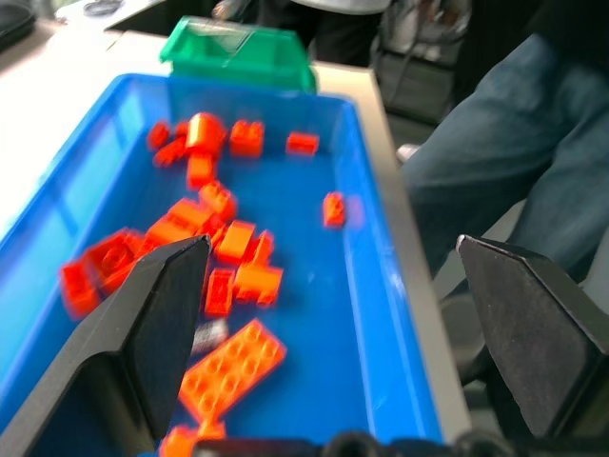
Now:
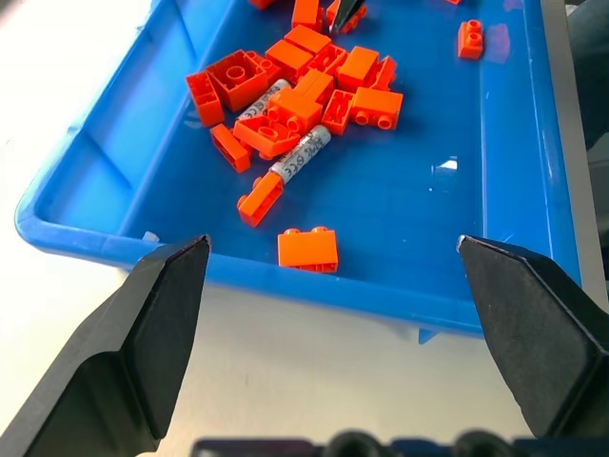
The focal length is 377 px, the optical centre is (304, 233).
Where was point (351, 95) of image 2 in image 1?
[232, 273]
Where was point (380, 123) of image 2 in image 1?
[261, 298]
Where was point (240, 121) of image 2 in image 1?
hidden
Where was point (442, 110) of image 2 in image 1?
[317, 278]
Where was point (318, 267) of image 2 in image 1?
out of view
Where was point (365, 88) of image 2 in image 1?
[246, 264]
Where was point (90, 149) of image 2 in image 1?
out of view
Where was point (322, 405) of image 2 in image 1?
out of view
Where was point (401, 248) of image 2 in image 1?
[292, 435]
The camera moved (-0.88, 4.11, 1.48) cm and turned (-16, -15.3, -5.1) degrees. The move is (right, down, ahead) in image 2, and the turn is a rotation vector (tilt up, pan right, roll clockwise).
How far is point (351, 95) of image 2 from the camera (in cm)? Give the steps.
Same point in image 1: (232, 273)
Lens distortion: small
Corrected for the turn = (232, 273) rotated by (16, 15.3, 5.1) degrees = (335, 165)
Shift in y = 165 - 95 = 70 px
Pixels from centre = 165 - 233 = -68 px
Depth = (focal length * move down - pixels from centre * move ahead) / shift = (377 * 4.11 - (-68) * 1.48) / 70 = (1549.47 - (-100.64)) / 70 = 1650.11 / 70 = 23.6 cm
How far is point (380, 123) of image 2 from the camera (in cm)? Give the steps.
Same point in image 1: (261, 298)
Lens distortion: small
Corrected for the turn = (261, 298) rotated by (16, 15.3, 5.1) degrees = (362, 192)
Shift in y = 192 - 123 = 69 px
Pixels from centre = 192 - 233 = -41 px
Depth = (focal length * move down - pixels from centre * move ahead) / shift = (377 * 4.11 - (-41) * 1.48) / 69 = (1549.47 - (-60.68)) / 69 = 1610.15 / 69 = 23.3 cm
